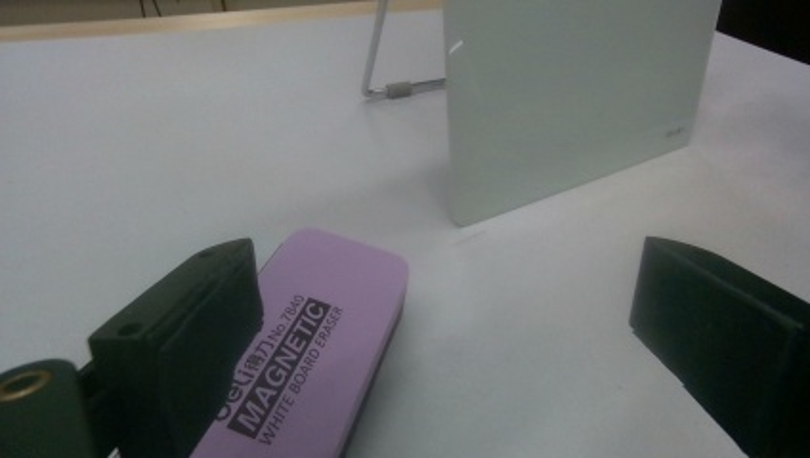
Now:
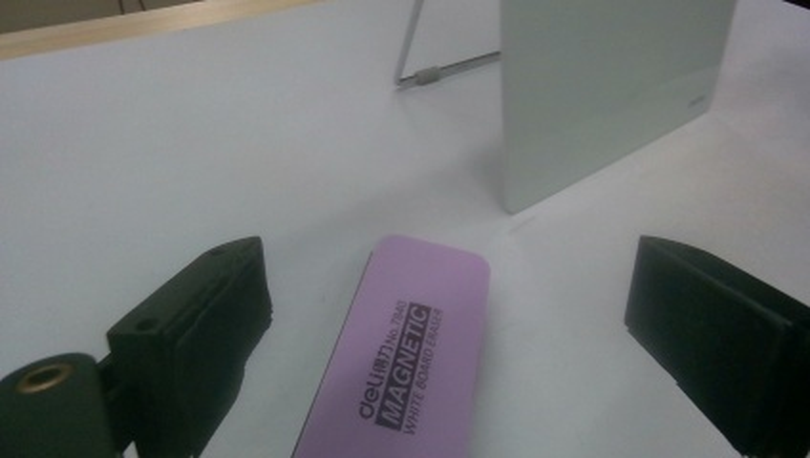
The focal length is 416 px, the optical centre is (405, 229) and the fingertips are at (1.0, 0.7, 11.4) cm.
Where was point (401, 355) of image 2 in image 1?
[282, 353]
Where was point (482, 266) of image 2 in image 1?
[400, 267]
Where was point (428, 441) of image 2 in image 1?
[287, 453]
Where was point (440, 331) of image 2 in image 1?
[334, 331]
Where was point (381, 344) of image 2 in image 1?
[262, 339]
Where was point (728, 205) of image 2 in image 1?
[702, 235]
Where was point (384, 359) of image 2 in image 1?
[261, 356]
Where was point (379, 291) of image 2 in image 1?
[278, 283]
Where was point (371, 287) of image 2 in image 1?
[269, 278]
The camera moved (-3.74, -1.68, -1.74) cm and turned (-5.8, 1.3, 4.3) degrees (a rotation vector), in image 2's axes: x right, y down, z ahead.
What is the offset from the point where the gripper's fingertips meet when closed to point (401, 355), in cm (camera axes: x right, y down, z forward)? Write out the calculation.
Match in image 1: (282, 353)
Lens distortion: small
With the camera's turn undone = (282, 353) rotated by (5.8, -1.3, -4.3) degrees = (283, 318)
Shift in x = 283 - 401 = -118 px
Pixels from centre = 283 - 405 = -122 px
Depth = (focal length * move right - pixels from centre * move ahead) / shift = (416 * (-3.74) - (-122) * (-1.74)) / (-118) = (-1555.84 - 212.28) / (-118) = -1768.12 / (-118) = 15.0 cm
Right of the camera = (x - centre x) * depth / focal length = (401 - 405) * 15.0 / 416 = -0.1 cm
Down from the camera = (y - centre y) * depth / focal length = (355 - 229) * 15.0 / 416 = 4.5 cm
Offset = (right, down, depth) - fingertips = (-0.1, 4.5, 15.0) - (1.0, 0.7, 11.4) = (-1.1, 3.8, 3.6) cm
If I closed now, would that point be between the fingertips? no
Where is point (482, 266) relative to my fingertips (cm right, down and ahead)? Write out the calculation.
Match in image 1: (400, 267)
Lens distortion: small
With the camera's turn undone = (400, 267) rotated by (5.8, -1.3, -4.3) degrees = (392, 225)
Shift in x = 392 - 482 = -90 px
Pixels from centre = 392 - 405 = -13 px
Depth = (focal length * move right - pixels from centre * move ahead) / shift = (416 * (-3.74) - (-13) * (-1.74)) / (-90) = (-1555.84 - 22.62) / (-90) = -1578.46 / (-90) = 17.5 cm
Right of the camera = (x - centre x) * depth / focal length = (482 - 405) * 17.5 / 416 = 3.2 cm
Down from the camera = (y - centre y) * depth / focal length = (266 - 229) * 17.5 / 416 = 1.6 cm
Offset = (right, down, depth) - fingertips = (3.2, 1.6, 17.5) - (1.0, 0.7, 11.4) = (2.2, 0.9, 6.1) cm
If I closed now, would that point be between the fingertips? no
